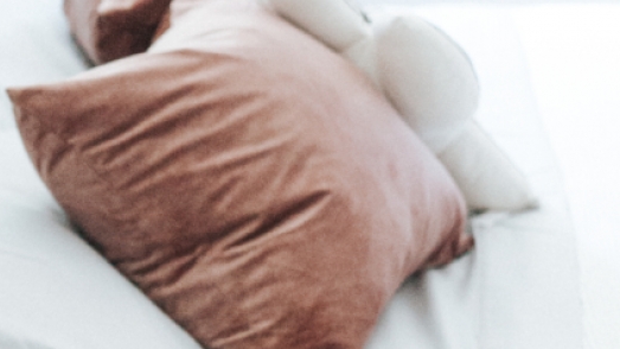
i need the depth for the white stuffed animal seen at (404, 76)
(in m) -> About 3.19 metres from the camera.
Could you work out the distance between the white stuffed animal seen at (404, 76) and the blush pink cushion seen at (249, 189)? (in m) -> I get 0.34 metres.
